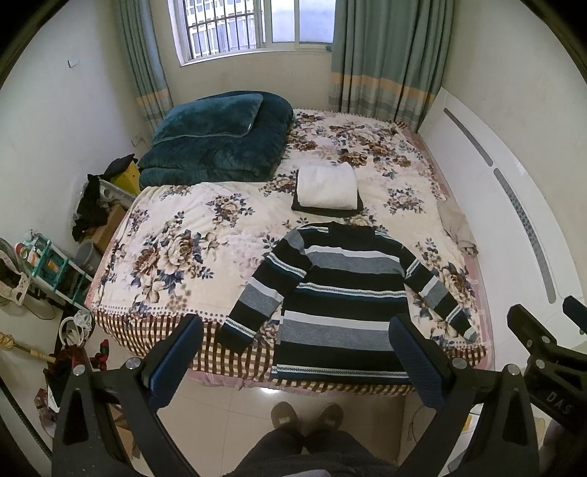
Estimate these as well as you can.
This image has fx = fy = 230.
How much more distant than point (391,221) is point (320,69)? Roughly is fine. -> 42 cm
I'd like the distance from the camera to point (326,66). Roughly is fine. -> 131 cm
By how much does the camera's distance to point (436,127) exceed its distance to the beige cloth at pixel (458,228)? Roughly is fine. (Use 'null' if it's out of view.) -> 35 cm
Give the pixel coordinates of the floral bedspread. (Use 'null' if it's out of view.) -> (191,239)
